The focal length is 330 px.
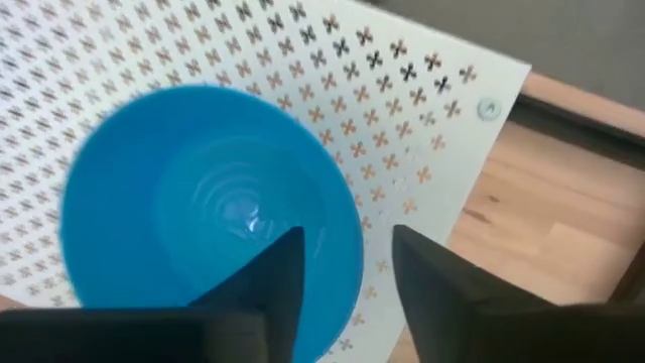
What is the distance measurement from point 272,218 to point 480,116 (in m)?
0.106

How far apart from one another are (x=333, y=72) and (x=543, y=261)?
0.863 ft

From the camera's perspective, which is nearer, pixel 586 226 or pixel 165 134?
pixel 165 134

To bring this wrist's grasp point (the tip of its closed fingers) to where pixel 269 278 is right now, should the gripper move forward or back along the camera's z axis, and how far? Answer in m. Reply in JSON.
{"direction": "back", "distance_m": 0.041}

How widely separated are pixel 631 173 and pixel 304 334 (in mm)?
301

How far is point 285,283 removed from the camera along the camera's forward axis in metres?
0.070

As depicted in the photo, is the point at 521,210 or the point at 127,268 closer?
the point at 127,268

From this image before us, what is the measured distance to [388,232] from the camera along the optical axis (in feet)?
0.521

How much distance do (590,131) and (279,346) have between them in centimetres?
29.4

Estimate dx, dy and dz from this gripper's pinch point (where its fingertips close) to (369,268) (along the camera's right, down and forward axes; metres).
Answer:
(0.014, 0.024, 0.054)

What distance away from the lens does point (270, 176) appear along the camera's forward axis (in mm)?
155

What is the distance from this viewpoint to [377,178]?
0.511 feet

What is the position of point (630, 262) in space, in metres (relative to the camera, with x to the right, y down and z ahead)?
(0.265, 0.067, 0.275)

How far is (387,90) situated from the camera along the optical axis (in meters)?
0.149

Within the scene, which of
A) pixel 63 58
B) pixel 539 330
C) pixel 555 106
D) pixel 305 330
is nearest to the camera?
pixel 539 330

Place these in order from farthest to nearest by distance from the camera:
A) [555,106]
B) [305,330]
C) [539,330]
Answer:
[555,106]
[305,330]
[539,330]

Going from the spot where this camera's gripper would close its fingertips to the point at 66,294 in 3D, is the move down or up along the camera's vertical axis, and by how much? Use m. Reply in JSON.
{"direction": "down", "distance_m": 0.047}

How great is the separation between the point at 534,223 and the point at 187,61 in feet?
0.967

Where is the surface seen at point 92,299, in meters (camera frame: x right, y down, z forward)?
(-0.092, 0.047, 0.131)

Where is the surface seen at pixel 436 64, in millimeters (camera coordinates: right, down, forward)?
(52, -53, 144)

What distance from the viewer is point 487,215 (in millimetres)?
285

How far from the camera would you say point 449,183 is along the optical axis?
15.1 centimetres

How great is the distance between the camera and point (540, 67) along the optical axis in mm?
275

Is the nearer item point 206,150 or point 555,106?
point 206,150

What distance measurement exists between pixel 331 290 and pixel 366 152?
6.5cm

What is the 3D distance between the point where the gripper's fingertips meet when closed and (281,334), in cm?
4.6

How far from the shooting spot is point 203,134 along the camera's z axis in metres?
0.144
